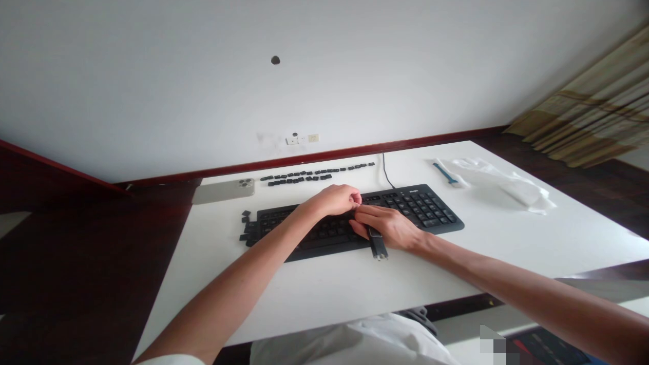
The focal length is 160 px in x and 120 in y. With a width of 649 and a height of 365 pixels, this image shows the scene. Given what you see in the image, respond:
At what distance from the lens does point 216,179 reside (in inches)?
18.21

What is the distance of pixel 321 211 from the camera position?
26.3 cm

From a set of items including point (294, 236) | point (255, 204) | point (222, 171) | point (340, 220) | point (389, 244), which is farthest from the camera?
point (222, 171)

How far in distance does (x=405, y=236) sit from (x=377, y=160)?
1.021 ft

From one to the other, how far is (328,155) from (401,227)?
123.3 cm

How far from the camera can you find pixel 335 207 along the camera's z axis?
277 mm

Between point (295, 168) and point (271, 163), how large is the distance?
0.996 meters

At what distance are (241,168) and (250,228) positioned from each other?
4.004 feet

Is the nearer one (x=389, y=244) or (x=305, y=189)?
(x=389, y=244)

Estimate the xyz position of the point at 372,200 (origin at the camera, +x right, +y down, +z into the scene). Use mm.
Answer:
(114, 55, 386)

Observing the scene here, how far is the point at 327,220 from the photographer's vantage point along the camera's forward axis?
0.345 metres

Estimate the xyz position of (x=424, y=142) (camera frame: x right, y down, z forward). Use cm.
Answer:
(97.0, -51.7, 160.6)

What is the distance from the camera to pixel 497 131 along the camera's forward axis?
1.700 meters

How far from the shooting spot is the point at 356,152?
4.821 ft

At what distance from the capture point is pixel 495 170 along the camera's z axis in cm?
45.2

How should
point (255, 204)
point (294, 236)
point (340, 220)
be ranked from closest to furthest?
1. point (294, 236)
2. point (340, 220)
3. point (255, 204)

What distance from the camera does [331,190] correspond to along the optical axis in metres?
0.305

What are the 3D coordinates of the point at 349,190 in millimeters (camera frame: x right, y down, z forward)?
(49, 21, 323)

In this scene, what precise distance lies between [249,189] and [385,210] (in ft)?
1.147

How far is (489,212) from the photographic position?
386 mm

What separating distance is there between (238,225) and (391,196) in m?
0.370

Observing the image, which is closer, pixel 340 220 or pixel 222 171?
pixel 340 220

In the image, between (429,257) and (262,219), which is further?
(262,219)
